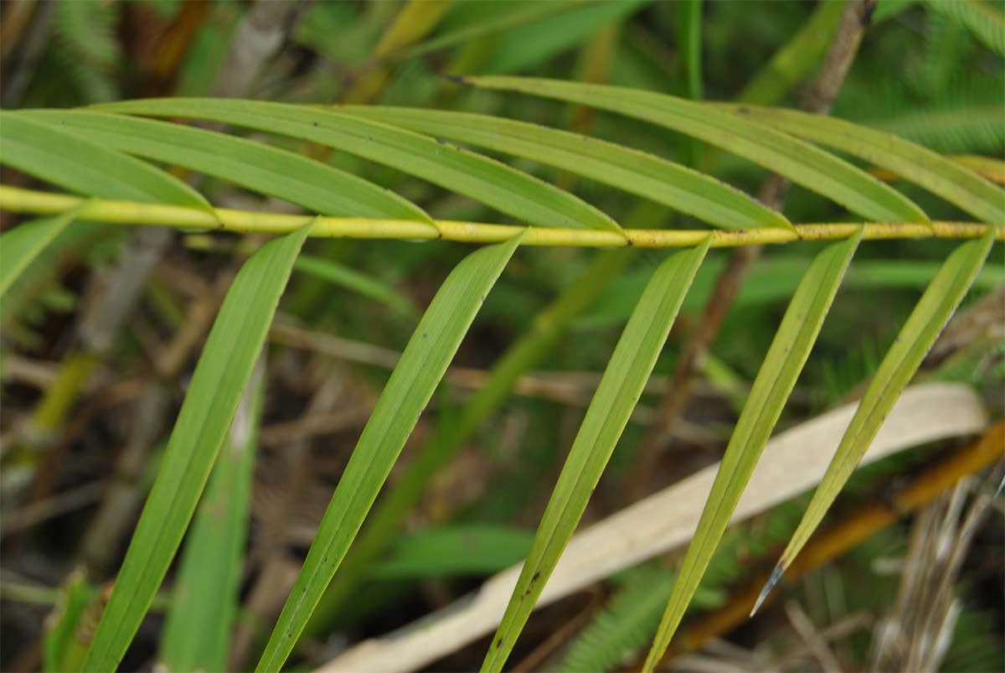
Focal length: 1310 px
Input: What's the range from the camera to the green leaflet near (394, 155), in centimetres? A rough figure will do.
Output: 25
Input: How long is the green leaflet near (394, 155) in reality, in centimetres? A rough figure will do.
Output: 10
